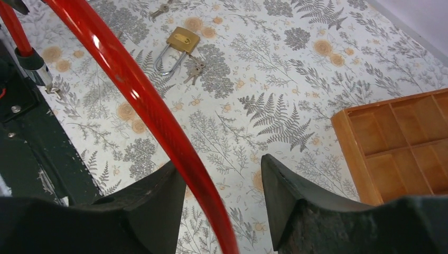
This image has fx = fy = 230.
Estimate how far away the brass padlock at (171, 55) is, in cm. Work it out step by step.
True span ≈ 11.4 cm
Edges: (158, 73), (190, 31)
Span in pixels = √((190 − 158)² + (73 − 31)²) = 53 px
Distance = focal length × true span ÷ span in pixels = 230 × 11.4 ÷ 53 = 49.5 cm
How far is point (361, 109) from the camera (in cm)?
40.4
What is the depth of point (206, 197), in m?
0.103
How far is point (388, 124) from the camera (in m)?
0.412
